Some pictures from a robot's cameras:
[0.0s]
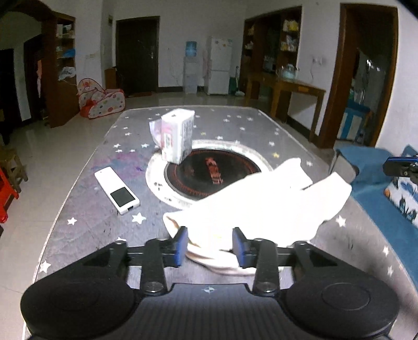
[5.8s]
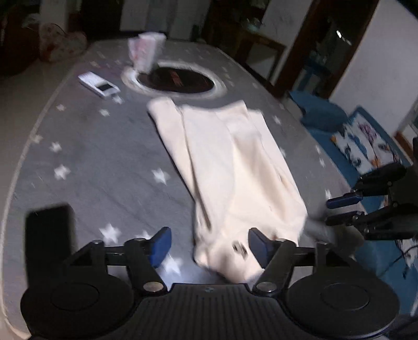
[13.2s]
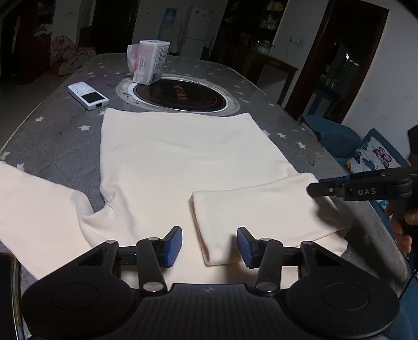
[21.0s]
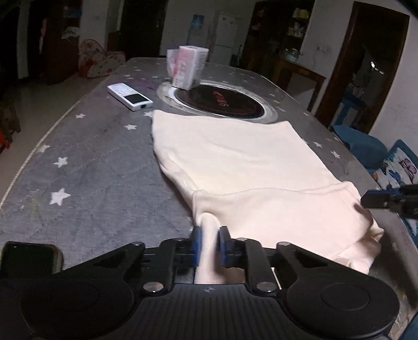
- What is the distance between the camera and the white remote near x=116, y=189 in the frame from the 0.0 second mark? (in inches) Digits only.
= 14.3
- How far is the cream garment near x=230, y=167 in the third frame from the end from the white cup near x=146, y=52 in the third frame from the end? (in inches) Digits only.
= 17.5
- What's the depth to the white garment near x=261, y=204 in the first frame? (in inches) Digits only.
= 13.4
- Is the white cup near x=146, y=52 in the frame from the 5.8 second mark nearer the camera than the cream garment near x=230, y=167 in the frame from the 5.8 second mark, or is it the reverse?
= cream garment
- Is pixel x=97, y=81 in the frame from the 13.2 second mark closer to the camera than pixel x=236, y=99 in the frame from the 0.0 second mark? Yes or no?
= yes
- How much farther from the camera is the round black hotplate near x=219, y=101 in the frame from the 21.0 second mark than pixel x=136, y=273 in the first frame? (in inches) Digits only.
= 8.4
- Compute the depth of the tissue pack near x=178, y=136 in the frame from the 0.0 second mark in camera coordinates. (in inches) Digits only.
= 17.2
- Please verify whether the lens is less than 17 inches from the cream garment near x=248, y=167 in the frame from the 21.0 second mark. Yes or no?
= yes
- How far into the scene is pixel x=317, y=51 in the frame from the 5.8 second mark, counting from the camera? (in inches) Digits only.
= 100.5
